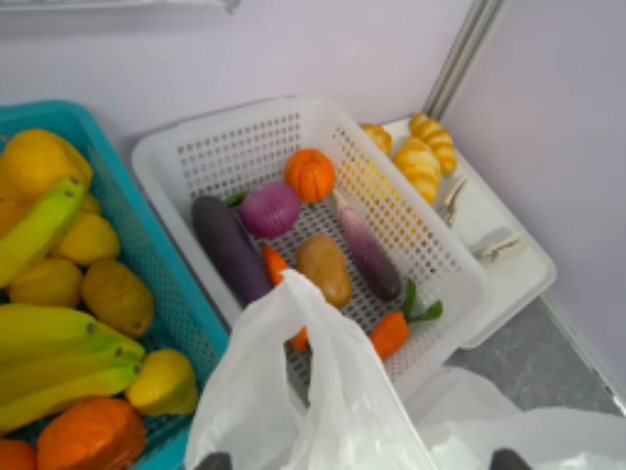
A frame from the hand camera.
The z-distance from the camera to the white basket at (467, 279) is 40 centimeters.
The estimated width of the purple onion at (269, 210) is 7 centimeters.
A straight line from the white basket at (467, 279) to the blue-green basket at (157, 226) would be 33 centimeters long.
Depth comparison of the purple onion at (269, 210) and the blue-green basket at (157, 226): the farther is the purple onion.
